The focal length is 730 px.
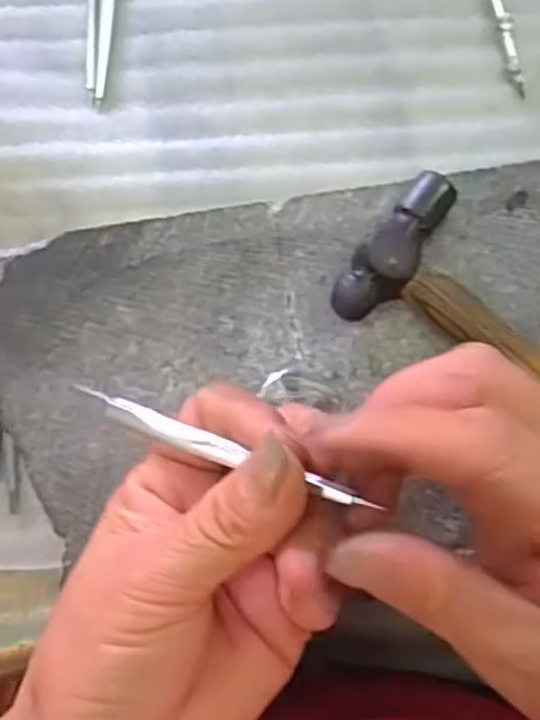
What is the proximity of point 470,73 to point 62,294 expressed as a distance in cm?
22.6

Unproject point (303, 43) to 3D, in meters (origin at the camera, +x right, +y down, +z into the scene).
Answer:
(0.016, -0.153, 0.352)

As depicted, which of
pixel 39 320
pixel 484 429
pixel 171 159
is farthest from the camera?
pixel 171 159

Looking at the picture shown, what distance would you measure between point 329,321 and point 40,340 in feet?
0.375

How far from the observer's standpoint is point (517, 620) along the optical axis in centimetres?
18.3

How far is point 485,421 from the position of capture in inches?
6.96

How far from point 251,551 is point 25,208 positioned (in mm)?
218

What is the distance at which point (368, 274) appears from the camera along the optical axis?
0.916 ft

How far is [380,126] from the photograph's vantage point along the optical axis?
35.8 centimetres

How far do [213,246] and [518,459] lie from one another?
0.519ft

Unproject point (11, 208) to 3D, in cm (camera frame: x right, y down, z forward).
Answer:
(-11.9, -7.0, 33.4)

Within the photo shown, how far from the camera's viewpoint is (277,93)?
13.87 inches

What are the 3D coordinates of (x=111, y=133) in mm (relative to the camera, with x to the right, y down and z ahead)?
(-74, -107, 340)

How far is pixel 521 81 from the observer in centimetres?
36.4

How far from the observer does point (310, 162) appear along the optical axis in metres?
0.354

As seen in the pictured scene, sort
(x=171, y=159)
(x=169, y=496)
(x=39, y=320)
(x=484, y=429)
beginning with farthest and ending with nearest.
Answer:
(x=171, y=159) > (x=39, y=320) > (x=169, y=496) > (x=484, y=429)

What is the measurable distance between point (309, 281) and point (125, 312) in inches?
2.92

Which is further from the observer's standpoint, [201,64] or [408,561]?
[201,64]

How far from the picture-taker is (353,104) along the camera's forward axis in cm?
35.7

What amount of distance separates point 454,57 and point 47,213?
21.0 centimetres

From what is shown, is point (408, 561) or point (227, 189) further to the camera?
point (227, 189)

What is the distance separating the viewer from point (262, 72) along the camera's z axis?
13.83 inches

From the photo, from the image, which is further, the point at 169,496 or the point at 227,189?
the point at 227,189
